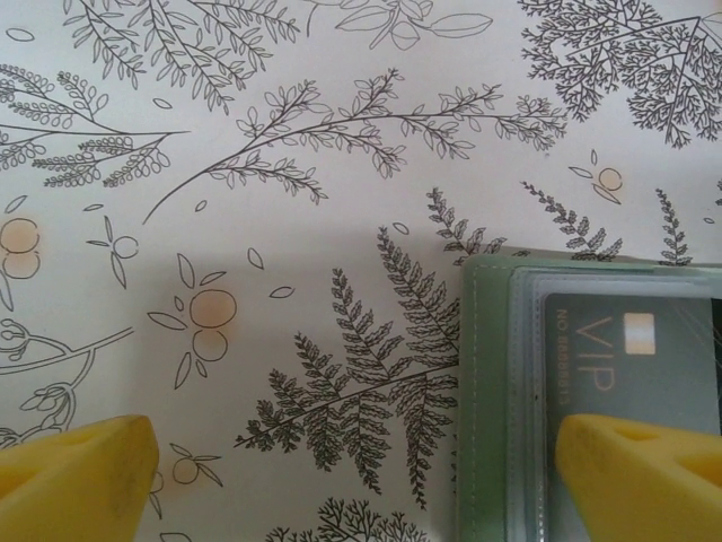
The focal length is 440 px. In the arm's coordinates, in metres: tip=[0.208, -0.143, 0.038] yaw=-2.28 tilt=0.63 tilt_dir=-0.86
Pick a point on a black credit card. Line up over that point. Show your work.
Black credit card: pixel (625, 356)
Going straight down, the gripper lands at: (362, 413)
Error right in the image ≈ 0.069 m
Error up in the image ≈ 0.015 m
Image right, in the arm's axes = (cos(yaw), sin(yaw)) = (cos(-2.28), sin(-2.28)) = (-0.651, -0.759)
Image up, in the arm's axes = (-sin(yaw), cos(yaw)) = (0.759, -0.651)
Move = error right × image right + error up × image up = 0.069 × (-0.651, -0.759) + 0.015 × (0.759, -0.651) = (-0.034, -0.062) m
Goal = tip + move = (0.208, -0.143) + (-0.034, -0.062) = (0.174, -0.205) m
Length of the move = √((-0.034)² + (-0.062)²) = 0.071 m
Already lined up (within 0.02 m)? 0.071 ≥ 0.02, so no
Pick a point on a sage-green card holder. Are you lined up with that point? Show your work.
Sage-green card holder: pixel (565, 338)
Going straight down, the gripper lands at: (362, 413)
Error right in the image ≈ 0.053 m
Error up in the image ≈ 0.019 m
Image right, in the arm's axes = (cos(yaw), sin(yaw)) = (cos(-2.28), sin(-2.28)) = (-0.651, -0.759)
Image up, in the arm's axes = (-sin(yaw), cos(yaw)) = (0.759, -0.651)
Move = error right × image right + error up × image up = 0.053 × (-0.651, -0.759) + 0.019 × (0.759, -0.651) = (-0.020, -0.053) m
Goal = tip + move = (0.208, -0.143) + (-0.020, -0.053) = (0.188, -0.196) m
Length of the move = √((-0.020)² + (-0.053)²) = 0.057 m
Lined up (within 0.02 m)? 0.057 ≥ 0.02, so no
